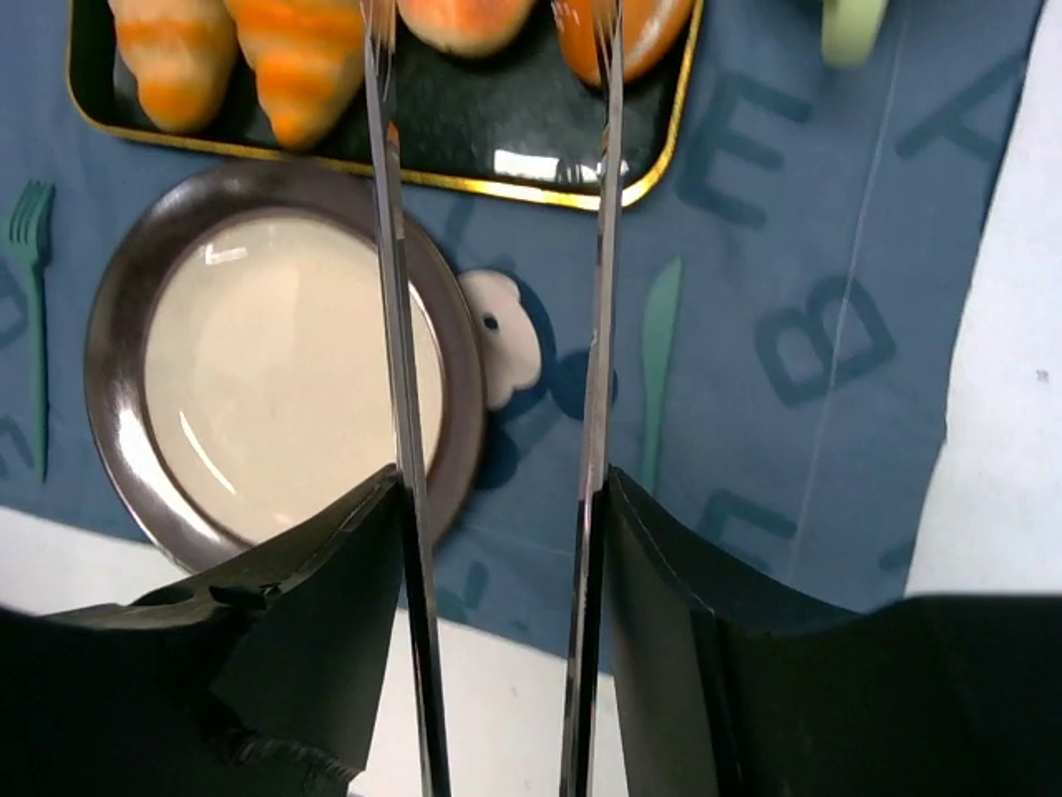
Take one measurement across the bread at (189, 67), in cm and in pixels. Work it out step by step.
Real size ≈ 4.8 cm
Opposite edges: (128, 67), (231, 67)
Size in the image = 231 - 128 = 103 px
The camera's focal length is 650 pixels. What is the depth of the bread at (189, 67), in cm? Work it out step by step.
Depth = focal length · real size / size in the image = 650 · 4.8 / 103 = 30.3 cm
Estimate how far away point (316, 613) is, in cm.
8.6
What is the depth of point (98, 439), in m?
0.34
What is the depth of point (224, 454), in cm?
35.2
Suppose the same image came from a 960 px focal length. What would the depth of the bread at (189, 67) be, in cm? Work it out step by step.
Depth = focal length · real size / size in the image = 960 · 4.8 / 103 = 44.7 cm
